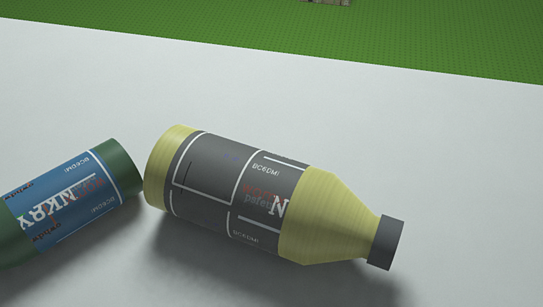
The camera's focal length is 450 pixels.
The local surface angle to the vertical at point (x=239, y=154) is 80°.
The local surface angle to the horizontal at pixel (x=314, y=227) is 52°.
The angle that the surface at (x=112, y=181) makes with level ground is 56°.
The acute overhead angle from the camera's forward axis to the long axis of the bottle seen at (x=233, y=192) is 66°.
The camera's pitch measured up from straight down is 43°.
